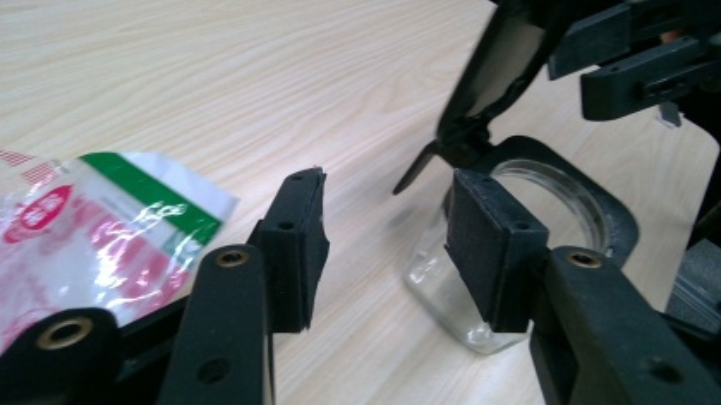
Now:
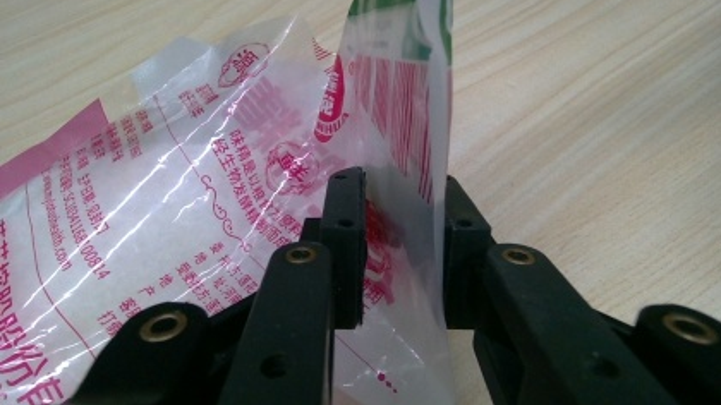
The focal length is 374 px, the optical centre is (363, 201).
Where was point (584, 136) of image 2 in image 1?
hidden
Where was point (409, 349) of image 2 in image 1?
out of view
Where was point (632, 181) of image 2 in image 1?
hidden
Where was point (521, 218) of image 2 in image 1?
hidden
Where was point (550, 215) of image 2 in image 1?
hidden
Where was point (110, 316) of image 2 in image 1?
out of view
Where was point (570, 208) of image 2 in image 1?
hidden
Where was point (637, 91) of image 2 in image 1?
hidden
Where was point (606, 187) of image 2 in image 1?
hidden
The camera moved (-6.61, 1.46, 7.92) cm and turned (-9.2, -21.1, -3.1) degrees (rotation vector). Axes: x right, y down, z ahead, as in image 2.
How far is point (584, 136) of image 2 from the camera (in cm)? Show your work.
In image 1: hidden, so can't triangulate
Depth by eye ≈ 14.1 cm
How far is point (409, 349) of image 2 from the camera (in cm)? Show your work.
In image 1: out of view, so can't triangulate
Depth by eye ≈ 9.9 cm
